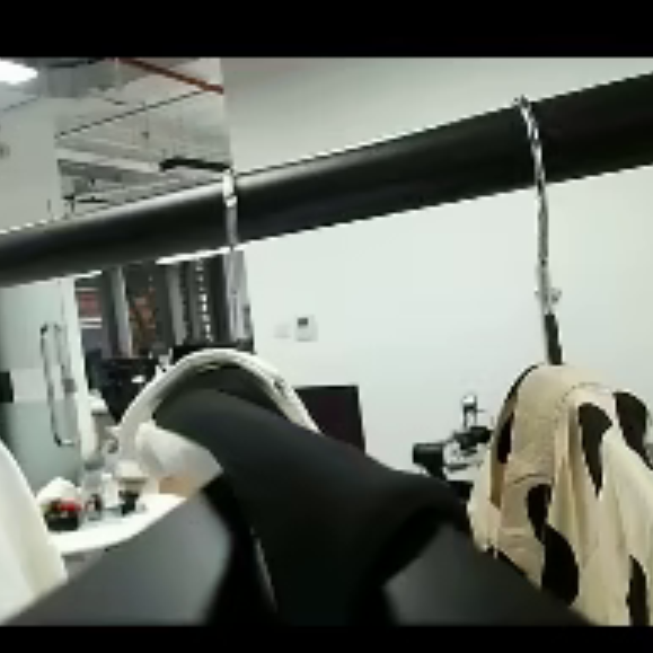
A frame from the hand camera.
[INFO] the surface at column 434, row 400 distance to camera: 2.38 metres
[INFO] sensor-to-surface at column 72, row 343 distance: 3.24 metres
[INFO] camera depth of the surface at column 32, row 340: 3.26 metres
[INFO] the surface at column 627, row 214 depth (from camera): 2.16 metres
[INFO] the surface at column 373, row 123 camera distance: 2.53 metres
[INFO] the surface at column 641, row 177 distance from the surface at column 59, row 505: 1.88 metres
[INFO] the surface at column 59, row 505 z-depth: 2.25 metres
